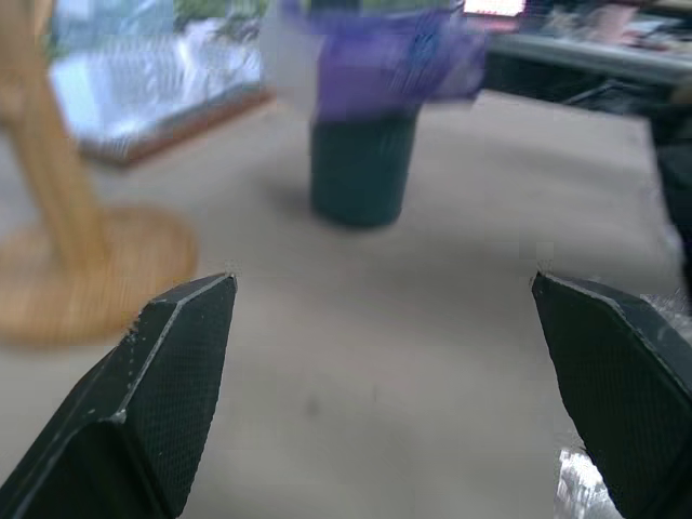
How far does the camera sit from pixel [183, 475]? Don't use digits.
Three inches
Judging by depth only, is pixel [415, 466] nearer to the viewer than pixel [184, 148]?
Yes
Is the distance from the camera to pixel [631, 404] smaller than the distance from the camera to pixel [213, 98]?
Yes
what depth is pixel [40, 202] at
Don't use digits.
Eight inches
